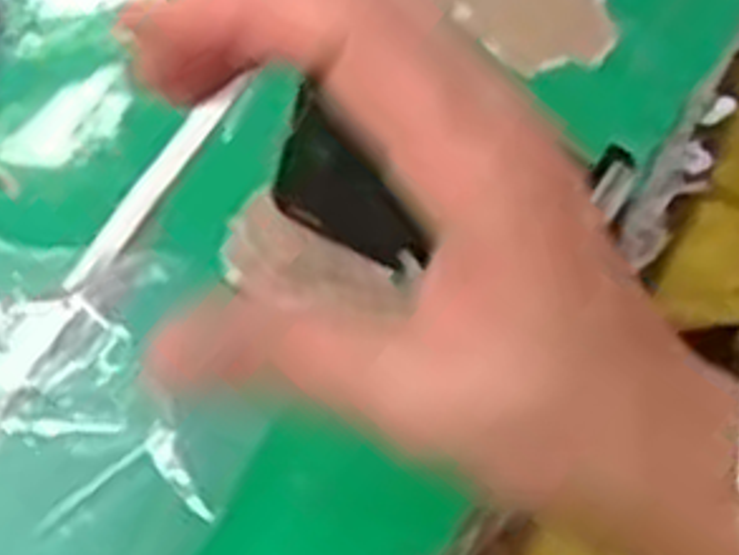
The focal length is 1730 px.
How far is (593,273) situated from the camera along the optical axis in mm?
360

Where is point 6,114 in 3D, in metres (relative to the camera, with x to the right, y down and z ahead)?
(-0.130, -0.058, 0.608)

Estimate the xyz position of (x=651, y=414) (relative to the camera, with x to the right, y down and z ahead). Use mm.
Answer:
(56, 28, 361)

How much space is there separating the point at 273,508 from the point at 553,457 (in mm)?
173

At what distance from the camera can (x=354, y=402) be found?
1.158 ft

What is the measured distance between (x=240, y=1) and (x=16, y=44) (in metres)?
0.32

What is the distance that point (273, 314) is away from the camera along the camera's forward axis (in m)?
0.35

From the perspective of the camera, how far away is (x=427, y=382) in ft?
1.15

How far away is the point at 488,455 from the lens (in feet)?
1.18

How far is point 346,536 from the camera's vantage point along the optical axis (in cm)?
51.7

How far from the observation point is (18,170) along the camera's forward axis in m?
0.60

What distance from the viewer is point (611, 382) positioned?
0.36 metres

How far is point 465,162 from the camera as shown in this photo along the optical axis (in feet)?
1.14

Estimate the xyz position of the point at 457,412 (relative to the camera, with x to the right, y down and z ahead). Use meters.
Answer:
(0.017, 0.027, 0.353)
